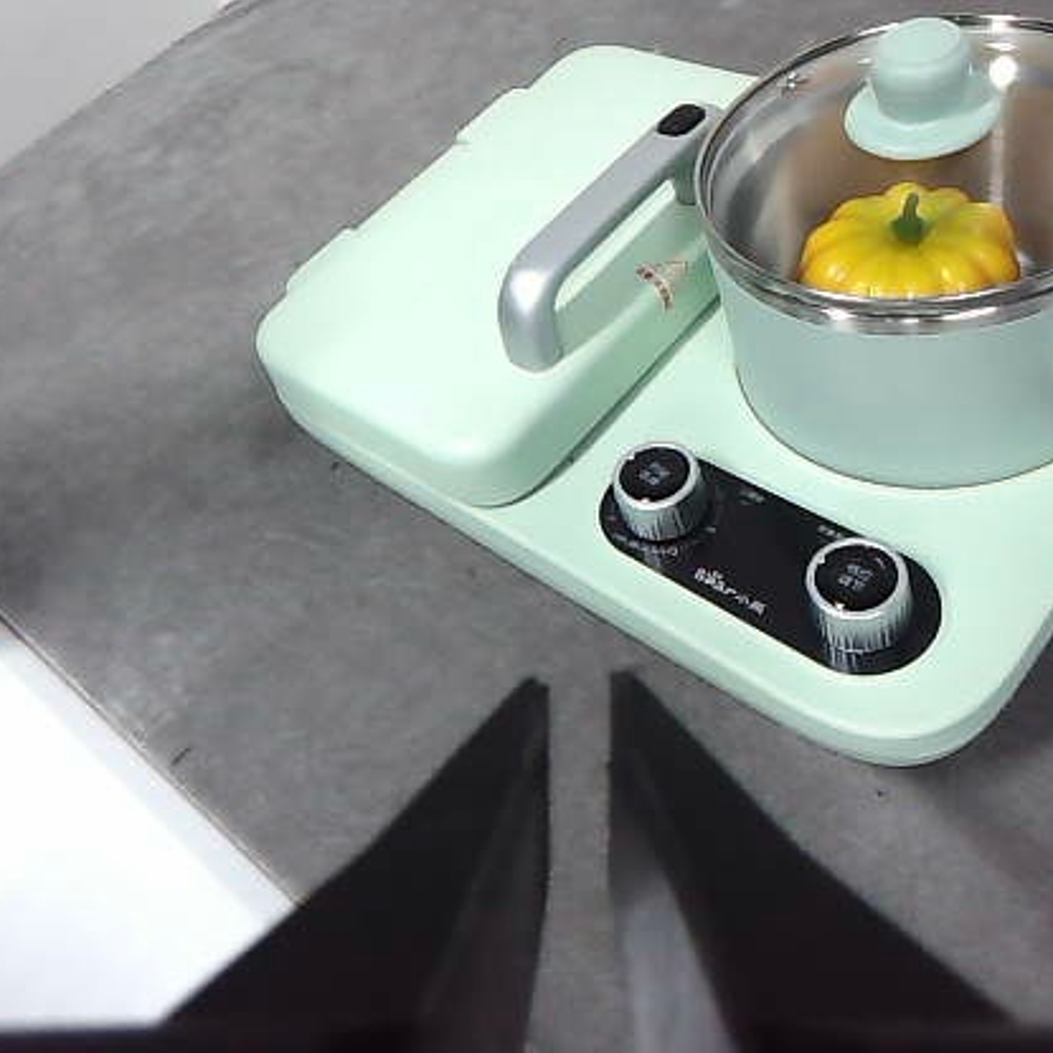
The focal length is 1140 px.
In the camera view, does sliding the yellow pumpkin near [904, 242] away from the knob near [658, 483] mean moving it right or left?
right

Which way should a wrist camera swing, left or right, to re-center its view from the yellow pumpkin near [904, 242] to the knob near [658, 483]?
left

